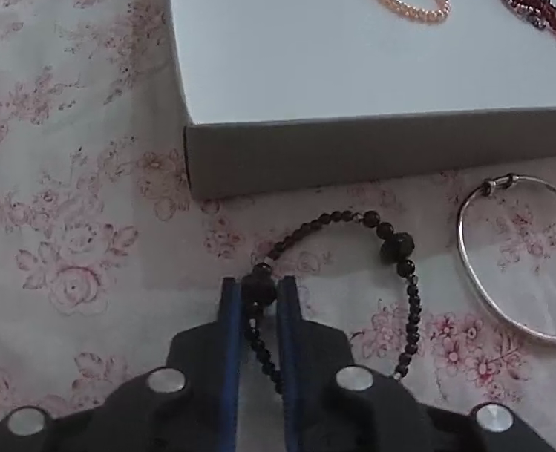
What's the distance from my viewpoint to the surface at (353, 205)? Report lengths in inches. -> 6.0 inches
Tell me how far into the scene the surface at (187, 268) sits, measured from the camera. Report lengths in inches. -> 5.2 inches
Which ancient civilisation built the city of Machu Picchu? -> Machu Picchu was built by the Inca civilisation.
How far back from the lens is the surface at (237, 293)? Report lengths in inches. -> 4.5 inches
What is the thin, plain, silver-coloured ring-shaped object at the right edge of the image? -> It is a metal bangle.
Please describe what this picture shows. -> A dark two-fingered gripper reaches towards a beaded bracelet on a floral cloth, with a metal bangle to the right and a pale box holding more beaded jewellery behind.
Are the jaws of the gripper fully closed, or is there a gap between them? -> Slightly open, with a gap.
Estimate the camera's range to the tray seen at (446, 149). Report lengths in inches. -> 5.8 inches
